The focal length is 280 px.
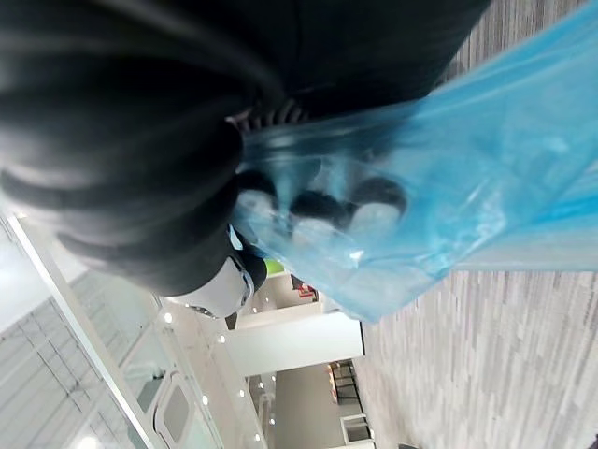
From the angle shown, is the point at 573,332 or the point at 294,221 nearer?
the point at 294,221

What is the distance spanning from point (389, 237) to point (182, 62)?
7.5 centimetres

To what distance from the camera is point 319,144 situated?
0.09 metres

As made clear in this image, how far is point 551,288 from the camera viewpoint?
0.99 meters

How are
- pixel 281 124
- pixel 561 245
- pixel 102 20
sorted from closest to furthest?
1. pixel 102 20
2. pixel 281 124
3. pixel 561 245

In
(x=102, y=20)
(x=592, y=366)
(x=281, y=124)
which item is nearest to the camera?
(x=102, y=20)

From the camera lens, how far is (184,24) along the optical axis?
36 mm

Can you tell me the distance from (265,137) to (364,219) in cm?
4.0

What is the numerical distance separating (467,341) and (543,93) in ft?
6.48

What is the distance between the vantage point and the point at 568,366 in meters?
0.96

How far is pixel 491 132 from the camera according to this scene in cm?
9.1

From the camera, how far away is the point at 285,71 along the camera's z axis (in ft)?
0.16

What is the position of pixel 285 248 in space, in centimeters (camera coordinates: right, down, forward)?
(-0.2, 0.5, 10.2)

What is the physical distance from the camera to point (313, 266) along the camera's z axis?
0.11 metres

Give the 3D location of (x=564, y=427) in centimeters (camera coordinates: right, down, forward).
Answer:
(100.6, 70.3, 100.7)

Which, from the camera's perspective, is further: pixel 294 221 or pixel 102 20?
pixel 294 221

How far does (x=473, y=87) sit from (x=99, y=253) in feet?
0.38

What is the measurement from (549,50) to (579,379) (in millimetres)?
1326

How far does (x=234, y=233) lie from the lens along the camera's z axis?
0.12 metres

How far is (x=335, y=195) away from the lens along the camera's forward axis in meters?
0.09

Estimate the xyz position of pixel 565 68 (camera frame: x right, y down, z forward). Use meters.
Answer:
(0.081, -0.049, 0.082)

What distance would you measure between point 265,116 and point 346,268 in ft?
0.20

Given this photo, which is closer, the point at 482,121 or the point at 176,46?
the point at 176,46
